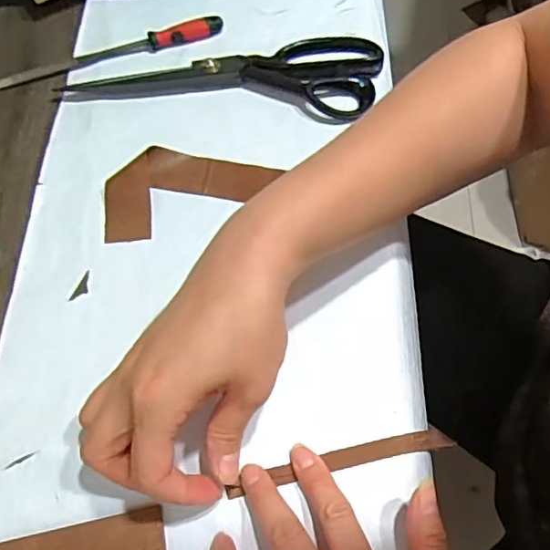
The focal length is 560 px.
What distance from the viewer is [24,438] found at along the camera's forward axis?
0.340m

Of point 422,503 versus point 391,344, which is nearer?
point 422,503

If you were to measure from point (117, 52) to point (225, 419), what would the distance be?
0.332 m

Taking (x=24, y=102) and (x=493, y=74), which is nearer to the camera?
(x=493, y=74)

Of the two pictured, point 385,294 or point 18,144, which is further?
point 18,144

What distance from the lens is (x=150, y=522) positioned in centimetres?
30.5

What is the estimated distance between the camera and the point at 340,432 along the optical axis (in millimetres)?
323

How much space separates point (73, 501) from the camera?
321 mm

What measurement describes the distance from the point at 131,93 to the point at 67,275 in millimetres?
158

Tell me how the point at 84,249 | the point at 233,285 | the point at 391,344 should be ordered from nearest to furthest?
the point at 233,285
the point at 391,344
the point at 84,249

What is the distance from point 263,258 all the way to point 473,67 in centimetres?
17.4

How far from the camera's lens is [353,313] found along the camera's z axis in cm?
36.5

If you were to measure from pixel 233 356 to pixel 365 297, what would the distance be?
0.420ft

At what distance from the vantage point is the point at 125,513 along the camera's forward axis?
310 mm

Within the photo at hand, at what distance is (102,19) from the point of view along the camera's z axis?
0.540 meters

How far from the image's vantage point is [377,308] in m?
0.367

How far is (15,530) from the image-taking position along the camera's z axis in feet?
1.042

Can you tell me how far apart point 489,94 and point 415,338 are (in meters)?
0.156

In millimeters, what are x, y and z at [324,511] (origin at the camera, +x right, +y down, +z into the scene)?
(27, 125, 287)

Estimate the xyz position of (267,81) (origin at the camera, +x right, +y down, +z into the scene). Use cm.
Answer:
(-0.2, -14.9, 45.9)

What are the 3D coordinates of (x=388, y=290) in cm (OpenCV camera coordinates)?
(7.8, 1.1, 37.3)

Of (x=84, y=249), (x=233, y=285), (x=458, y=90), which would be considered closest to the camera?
(x=233, y=285)

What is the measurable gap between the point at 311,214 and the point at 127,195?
0.178 metres
